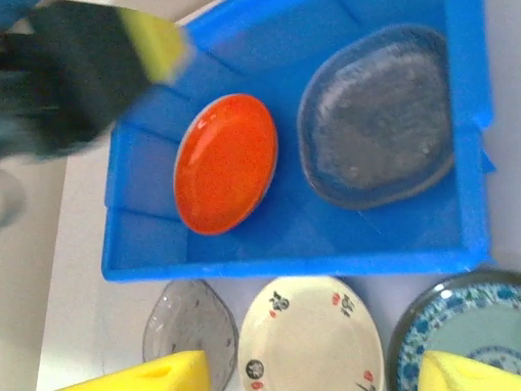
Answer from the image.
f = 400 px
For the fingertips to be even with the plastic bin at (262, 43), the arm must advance three hundred fifty-nine millimetres.
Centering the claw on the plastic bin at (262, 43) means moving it fifty millimetres to the left and fifty-seven millimetres up.
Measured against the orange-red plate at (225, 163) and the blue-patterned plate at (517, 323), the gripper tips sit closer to the blue-patterned plate.
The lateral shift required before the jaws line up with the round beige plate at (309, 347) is three millimetres to the left.
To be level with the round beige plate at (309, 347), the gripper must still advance two hundred two millimetres.
